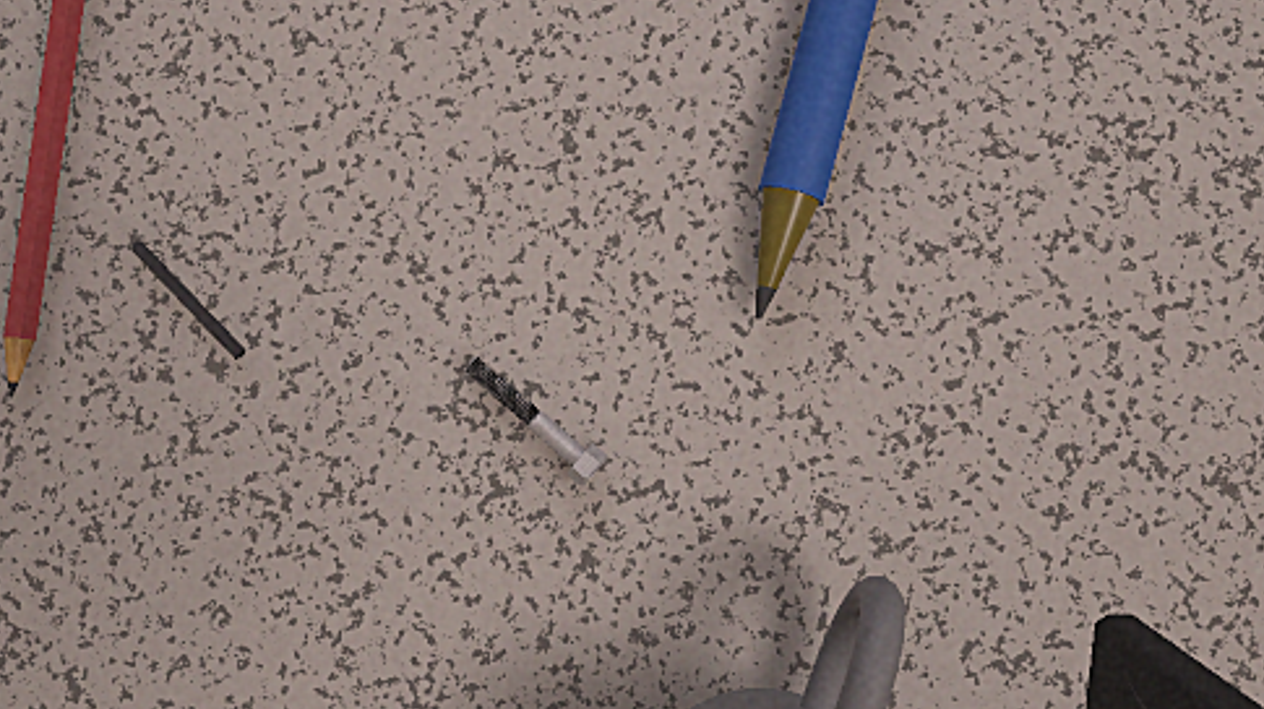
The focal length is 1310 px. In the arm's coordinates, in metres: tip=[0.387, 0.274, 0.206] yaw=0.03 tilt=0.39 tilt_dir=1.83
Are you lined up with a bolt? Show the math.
Bolt: pixel (540, 423)
Spot straight below the gripper: (621, 524)
Error right in the image: about -0.021 m
Error up in the image: about 0.027 m
Image right, in the arm's axes = (cos(yaw), sin(yaw)) = (cos(0.03), sin(0.03)) = (1.000, 0.030)
Image up, in the arm's axes = (-sin(yaw), cos(yaw)) = (-0.030, 1.000)
Move = error right * image right + error up * image up = -0.021 * (1.000, 0.030) + 0.027 * (-0.030, 1.000) = (-0.022, 0.026) m
Target = tip + move = (0.387, 0.274) + (-0.022, 0.026) = (0.365, 0.300) m
Distance to move = sqrt((-0.022)^2 + 0.026^2) = 0.034 m
Lined up (within 0.02 m)? 0.034 >= 0.02, so no
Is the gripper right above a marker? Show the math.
Marker: pixel (835, 32)
Spot straight below the gripper: (621, 524)
Error right in the image: about 0.058 m
Error up in the image: about 0.128 m
Image right, in the arm's axes = (cos(yaw), sin(yaw)) = (cos(0.03), sin(0.03)) = (1.000, 0.030)
Image up, in the arm's axes = (-sin(yaw), cos(yaw)) = (-0.030, 1.000)
Move = error right * image right + error up * image up = 0.058 * (1.000, 0.030) + 0.128 * (-0.030, 1.000) = (0.054, 0.130) m
Target = tip + move = (0.387, 0.274) + (0.054, 0.130) = (0.441, 0.404) m
Distance to move = sqrt(0.054^2 + 0.130^2) = 0.141 m
Lined up (within 0.02 m)? 0.141 >= 0.02, so no
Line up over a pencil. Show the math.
Pencil: pixel (48, 142)
Spot straight below the gripper: (621, 524)
Error right in the image: about -0.159 m
Error up in the image: about 0.106 m
Image right, in the arm's axes = (cos(yaw), sin(yaw)) = (cos(0.03), sin(0.03)) = (1.000, 0.030)
Image up, in the arm's axes = (-sin(yaw), cos(yaw)) = (-0.030, 1.000)
Move = error right * image right + error up * image up = -0.159 * (1.000, 0.030) + 0.106 * (-0.030, 1.000) = (-0.162, 0.101) m
Target = tip + move = (0.387, 0.274) + (-0.162, 0.101) = (0.225, 0.375) m
Distance to move = sqrt((-0.162)^2 + 0.101^2) = 0.191 m
Lined up already (within 0.02 m)? 0.191 >= 0.02, so no
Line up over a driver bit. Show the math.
Driver bit: pixel (188, 301)
Spot straight below the gripper: (621, 524)
Error right in the image: about -0.119 m
Error up in the image: about 0.061 m
Image right, in the arm's axes = (cos(yaw), sin(yaw)) = (cos(0.03), sin(0.03)) = (1.000, 0.030)
Image up, in the arm's axes = (-sin(yaw), cos(yaw)) = (-0.030, 1.000)
Move = error right * image right + error up * image up = -0.119 * (1.000, 0.030) + 0.061 * (-0.030, 1.000) = (-0.121, 0.057) m
Target = tip + move = (0.387, 0.274) + (-0.121, 0.057) = (0.266, 0.331) m
Distance to move = sqrt((-0.121)^2 + 0.057^2) = 0.134 m
Lined up already (within 0.02 m)? 0.134 >= 0.02, so no
